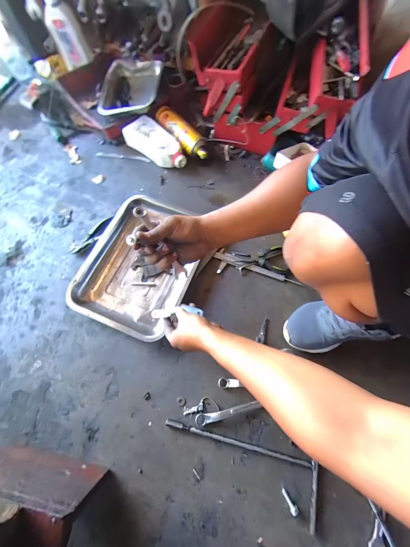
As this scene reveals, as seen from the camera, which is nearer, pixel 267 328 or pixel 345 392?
pixel 345 392

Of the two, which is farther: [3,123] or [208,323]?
[3,123]

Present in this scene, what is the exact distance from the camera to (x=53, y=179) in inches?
27.33

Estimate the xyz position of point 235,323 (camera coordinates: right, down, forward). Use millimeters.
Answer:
(74, 122, 543)

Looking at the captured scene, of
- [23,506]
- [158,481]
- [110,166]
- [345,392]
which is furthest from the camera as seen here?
[110,166]

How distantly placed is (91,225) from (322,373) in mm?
654

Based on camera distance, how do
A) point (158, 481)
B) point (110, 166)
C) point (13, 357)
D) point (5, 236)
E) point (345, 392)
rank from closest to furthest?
1. point (345, 392)
2. point (158, 481)
3. point (13, 357)
4. point (5, 236)
5. point (110, 166)

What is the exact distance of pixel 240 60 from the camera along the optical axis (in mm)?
587

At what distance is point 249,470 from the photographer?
17.14 inches

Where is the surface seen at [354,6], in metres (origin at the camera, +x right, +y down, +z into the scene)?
(0.410, -0.731, 0.606)

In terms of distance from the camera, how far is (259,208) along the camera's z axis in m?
0.362

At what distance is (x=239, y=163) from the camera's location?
71.5cm

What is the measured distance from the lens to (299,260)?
23.0 cm

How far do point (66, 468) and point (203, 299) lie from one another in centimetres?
42.1

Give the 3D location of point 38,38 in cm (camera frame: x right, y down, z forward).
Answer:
(-59.6, -84.4, 79.4)

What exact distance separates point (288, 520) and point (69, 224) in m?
0.834

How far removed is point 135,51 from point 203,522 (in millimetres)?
1380

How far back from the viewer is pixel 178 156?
2.206ft

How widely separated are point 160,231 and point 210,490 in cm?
49.5

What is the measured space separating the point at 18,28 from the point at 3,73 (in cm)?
16.8

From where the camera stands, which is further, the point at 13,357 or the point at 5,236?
the point at 5,236

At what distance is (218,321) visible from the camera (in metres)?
0.546

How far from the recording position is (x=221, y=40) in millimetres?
691
